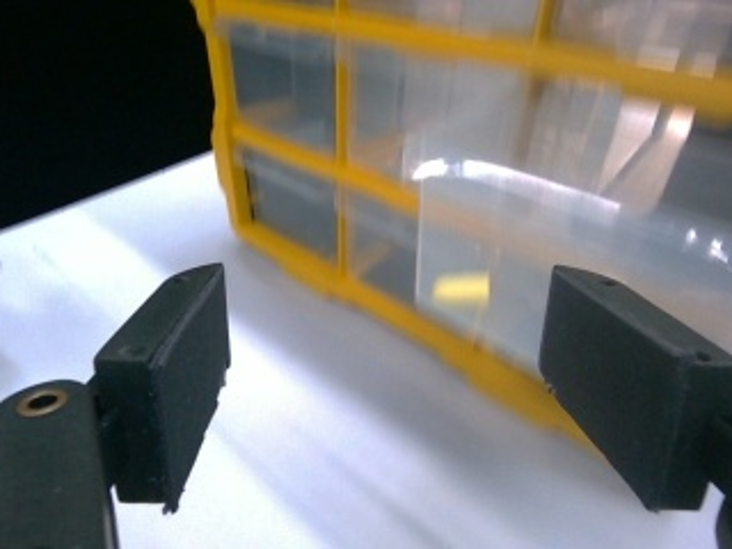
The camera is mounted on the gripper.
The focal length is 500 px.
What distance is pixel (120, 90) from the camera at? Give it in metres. 1.038 m.
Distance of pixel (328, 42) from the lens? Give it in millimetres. 294 mm.
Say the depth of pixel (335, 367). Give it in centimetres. 35.7 cm.
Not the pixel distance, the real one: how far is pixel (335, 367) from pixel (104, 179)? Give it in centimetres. 96.2 cm.
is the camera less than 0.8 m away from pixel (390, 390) Yes.
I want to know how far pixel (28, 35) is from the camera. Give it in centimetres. 86.8 cm.
